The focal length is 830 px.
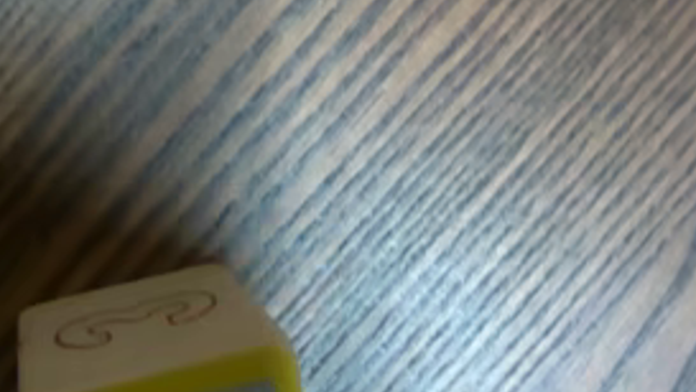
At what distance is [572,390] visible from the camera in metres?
0.142

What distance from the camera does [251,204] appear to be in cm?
11.5

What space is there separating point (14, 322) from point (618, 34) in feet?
0.318

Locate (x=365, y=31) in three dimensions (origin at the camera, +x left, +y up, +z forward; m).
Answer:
(-0.002, 0.023, 0.117)

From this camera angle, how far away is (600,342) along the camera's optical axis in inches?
5.59

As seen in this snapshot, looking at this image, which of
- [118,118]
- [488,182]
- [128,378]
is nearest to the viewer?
[128,378]

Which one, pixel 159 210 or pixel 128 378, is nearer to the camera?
pixel 128 378

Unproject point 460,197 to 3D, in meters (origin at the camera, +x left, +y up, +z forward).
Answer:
(-0.016, 0.000, 0.128)

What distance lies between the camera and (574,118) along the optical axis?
0.132 metres

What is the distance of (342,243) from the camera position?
0.400 ft

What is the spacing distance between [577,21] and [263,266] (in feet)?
0.192

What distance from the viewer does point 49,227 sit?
10.5cm

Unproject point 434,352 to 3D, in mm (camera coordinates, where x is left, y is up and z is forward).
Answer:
(-12, -24, 131)

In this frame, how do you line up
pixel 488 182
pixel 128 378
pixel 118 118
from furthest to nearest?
pixel 488 182 → pixel 118 118 → pixel 128 378

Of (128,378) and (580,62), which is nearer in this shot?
(128,378)

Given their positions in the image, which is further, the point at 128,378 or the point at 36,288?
the point at 36,288

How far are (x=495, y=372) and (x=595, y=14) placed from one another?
0.056m

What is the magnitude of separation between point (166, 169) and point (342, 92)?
2.7cm

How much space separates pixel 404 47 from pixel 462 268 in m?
0.035

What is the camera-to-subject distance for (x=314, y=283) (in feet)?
0.399

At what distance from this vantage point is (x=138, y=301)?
0.103 meters

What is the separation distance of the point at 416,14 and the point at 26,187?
5.9 cm

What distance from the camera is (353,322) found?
125 mm
